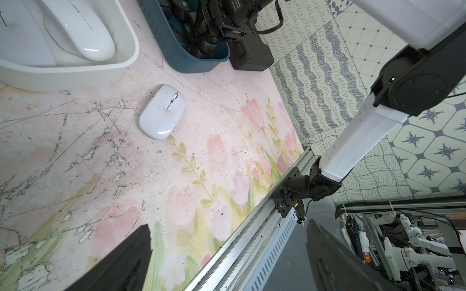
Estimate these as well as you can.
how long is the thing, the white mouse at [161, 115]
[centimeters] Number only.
10.4
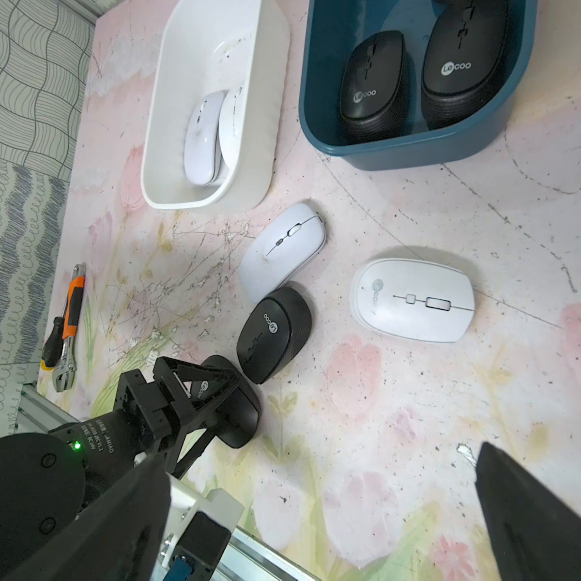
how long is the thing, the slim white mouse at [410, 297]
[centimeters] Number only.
9.1
